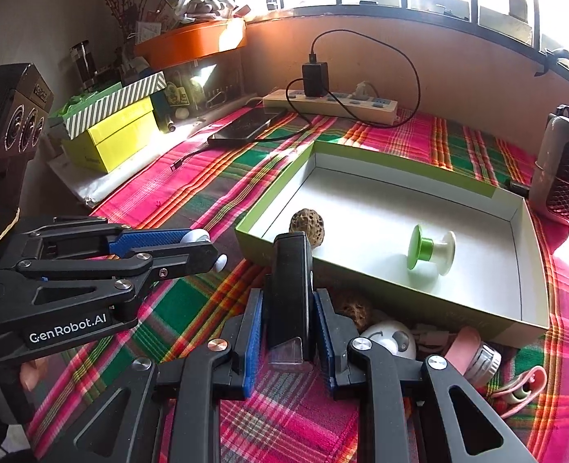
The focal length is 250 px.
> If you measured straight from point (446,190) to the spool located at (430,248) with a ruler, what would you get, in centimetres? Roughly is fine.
Roughly 10 centimetres.
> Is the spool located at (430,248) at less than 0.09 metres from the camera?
No
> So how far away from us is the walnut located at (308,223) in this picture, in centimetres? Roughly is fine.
It's roughly 18 centimetres from the lens.
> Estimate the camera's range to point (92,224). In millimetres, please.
Around 128 millimetres.
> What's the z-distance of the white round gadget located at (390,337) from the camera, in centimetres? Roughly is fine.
12 centimetres or so.
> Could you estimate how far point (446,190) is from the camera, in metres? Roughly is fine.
It's about 0.21 metres away.
